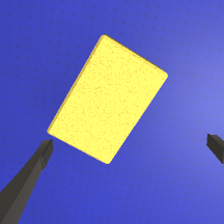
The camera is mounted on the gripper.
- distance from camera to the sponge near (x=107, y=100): 18.4 cm
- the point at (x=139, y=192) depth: 24.6 cm
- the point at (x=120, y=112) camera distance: 18.8 cm
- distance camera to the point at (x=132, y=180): 24.2 cm
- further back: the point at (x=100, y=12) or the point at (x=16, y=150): the point at (x=16, y=150)
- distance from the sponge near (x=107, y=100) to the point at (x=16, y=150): 10.6 cm
